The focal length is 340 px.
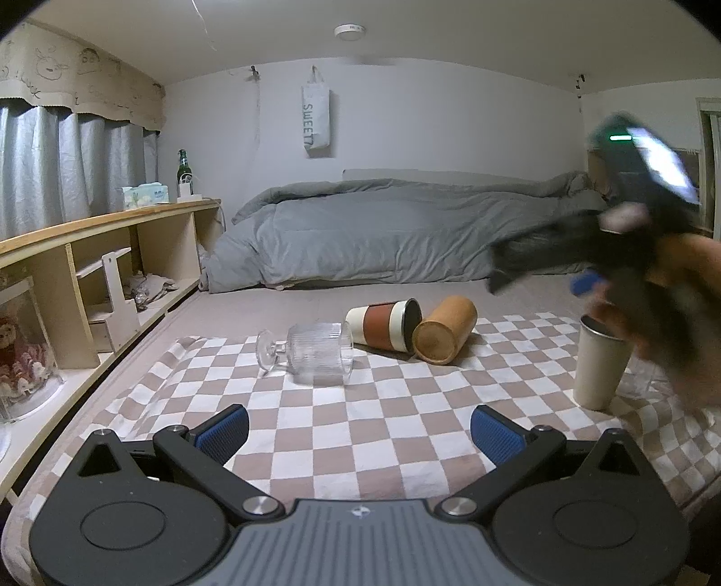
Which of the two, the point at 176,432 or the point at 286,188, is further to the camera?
the point at 286,188

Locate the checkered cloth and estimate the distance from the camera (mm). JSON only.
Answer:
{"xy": [383, 419], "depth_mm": 366}

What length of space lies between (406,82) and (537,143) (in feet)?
2.463

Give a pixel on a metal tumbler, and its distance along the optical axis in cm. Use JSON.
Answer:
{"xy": [600, 361], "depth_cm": 31.3}

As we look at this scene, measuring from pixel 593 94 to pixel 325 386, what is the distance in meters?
2.065

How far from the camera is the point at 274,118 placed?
4.115 feet

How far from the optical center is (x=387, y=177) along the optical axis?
4.607 ft

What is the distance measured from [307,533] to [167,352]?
0.634 meters

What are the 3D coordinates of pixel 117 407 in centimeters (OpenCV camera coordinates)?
(-37.1, 12.3, 40.7)

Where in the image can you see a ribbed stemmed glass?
(316, 354)

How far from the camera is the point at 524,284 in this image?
3.600 feet

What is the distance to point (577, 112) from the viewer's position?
132.2 cm

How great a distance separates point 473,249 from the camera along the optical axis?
1.189 metres

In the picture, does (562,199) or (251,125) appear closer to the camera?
(251,125)

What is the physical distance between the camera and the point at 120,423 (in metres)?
0.382

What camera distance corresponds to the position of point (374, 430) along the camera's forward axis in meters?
0.349

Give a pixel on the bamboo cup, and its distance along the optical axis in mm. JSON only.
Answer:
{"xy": [444, 335], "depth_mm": 450}

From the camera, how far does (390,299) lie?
3.288 feet

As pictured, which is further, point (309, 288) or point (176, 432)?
point (309, 288)

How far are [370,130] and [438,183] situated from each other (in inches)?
15.46

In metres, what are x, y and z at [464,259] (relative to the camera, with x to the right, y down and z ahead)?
(0.382, -0.246, 1.174)

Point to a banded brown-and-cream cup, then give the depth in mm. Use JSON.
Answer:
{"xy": [385, 324], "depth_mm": 484}
